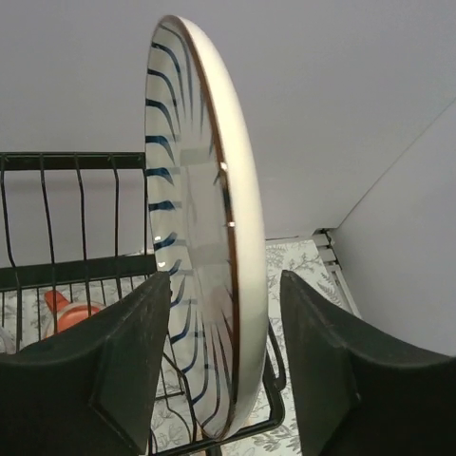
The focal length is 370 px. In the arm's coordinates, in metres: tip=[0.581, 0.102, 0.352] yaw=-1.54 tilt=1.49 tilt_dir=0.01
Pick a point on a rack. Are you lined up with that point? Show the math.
Rack: at (3, 294)
Going straight down, the gripper lands at: (224, 280)
Offset right in the image ~ -0.185 m
Offset up in the image ~ 0.111 m, ignoring height (the point only appears below the landing spot because of the viewpoint)
Image right, in the arm's axes = (cos(yaw), sin(yaw)) = (cos(-1.54), sin(-1.54)) = (0.031, -1.000)
Image up, in the arm's axes = (-sin(yaw), cos(yaw)) = (1.000, 0.031)
Move = offset right * image right + offset up * image up = -0.185 * (0.031, -1.000) + 0.111 * (1.000, 0.031) = (0.105, 0.188) m
Target = tip + move = (0.581, 0.102) + (0.105, 0.188) = (0.686, 0.290) m
Length of the move = sqrt(0.105**2 + 0.188**2) = 0.215 m
Lined up (within 0.02 m)? 0.215 >= 0.02, so no
